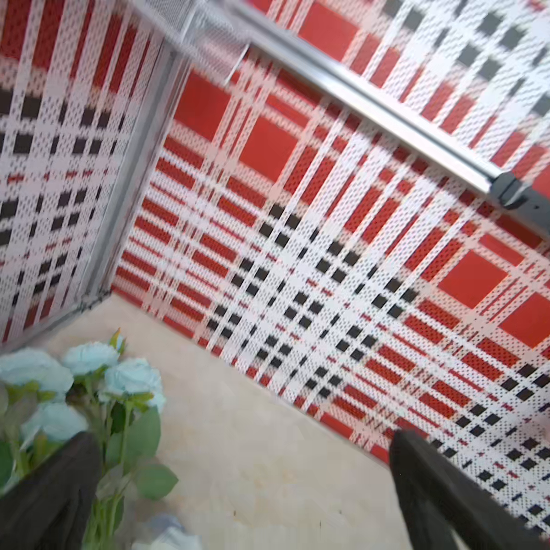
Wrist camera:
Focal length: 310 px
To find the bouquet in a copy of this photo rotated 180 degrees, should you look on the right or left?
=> right
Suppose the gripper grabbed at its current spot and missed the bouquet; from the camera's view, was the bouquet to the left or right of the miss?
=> left
